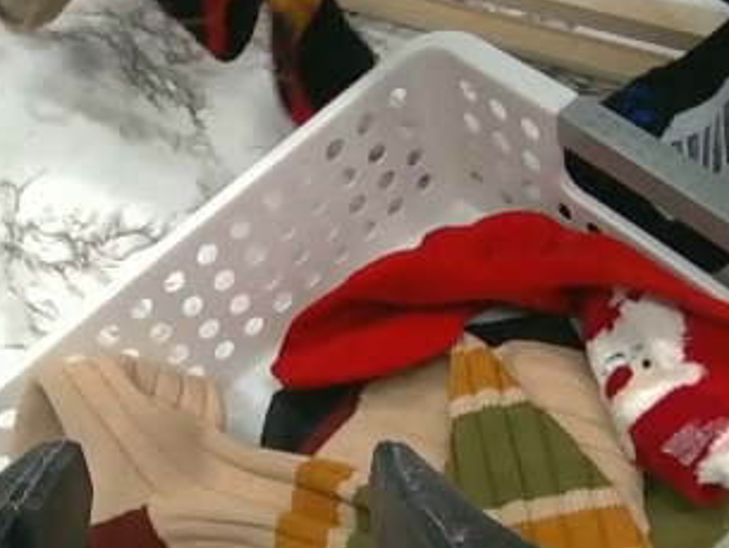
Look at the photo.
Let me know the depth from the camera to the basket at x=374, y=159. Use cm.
35.9cm
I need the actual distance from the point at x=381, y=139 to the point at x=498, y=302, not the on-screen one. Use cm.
7.5cm
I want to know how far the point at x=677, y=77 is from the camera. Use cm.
36.0cm
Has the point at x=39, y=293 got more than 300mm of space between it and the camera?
yes
